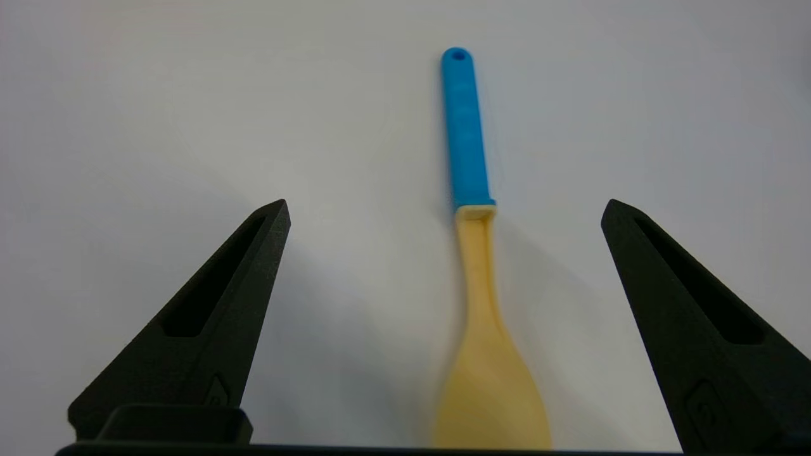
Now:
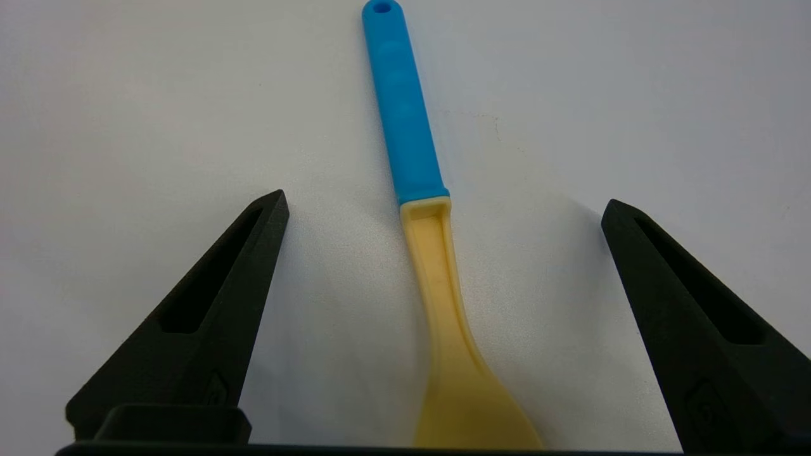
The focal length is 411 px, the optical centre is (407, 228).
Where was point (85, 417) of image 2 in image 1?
on the gripper
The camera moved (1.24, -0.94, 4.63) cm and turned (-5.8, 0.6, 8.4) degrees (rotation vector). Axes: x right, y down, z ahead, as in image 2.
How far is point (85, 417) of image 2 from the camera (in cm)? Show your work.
Match in image 1: it moves with the camera, so can't triangulate
Depth by eye ≈ 6.2 cm
